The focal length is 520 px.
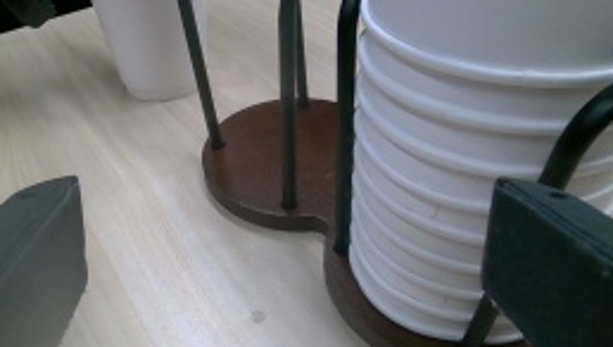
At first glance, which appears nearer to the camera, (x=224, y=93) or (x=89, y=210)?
(x=89, y=210)

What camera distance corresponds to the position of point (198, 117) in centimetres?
33.7

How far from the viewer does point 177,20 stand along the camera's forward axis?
1.051 ft

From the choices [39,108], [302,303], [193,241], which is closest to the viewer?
[302,303]

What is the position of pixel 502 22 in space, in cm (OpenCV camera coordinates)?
(4.4, -3.4, 12.3)

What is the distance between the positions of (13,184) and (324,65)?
0.751 ft

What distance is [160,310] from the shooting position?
0.22m

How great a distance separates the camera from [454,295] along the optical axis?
182 mm

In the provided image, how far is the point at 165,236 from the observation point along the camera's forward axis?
0.26 m

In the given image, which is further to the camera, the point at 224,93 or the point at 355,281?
the point at 224,93

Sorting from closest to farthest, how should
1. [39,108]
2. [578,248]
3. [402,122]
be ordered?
[578,248] → [402,122] → [39,108]

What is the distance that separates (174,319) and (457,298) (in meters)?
0.12

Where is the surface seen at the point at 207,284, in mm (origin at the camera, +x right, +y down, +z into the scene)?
(-46, 51, 234)

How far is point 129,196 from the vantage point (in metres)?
0.28

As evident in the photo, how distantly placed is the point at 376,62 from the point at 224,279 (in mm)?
128

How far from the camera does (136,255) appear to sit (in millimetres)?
246

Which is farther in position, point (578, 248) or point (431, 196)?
point (431, 196)

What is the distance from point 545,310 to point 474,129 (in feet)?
0.20

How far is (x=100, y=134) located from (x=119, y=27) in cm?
7.0

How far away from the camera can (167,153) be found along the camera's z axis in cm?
30.9

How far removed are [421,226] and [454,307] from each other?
3.8 centimetres

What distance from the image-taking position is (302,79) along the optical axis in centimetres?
31.3

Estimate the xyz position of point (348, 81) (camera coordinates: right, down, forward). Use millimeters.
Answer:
(14, -32, 184)
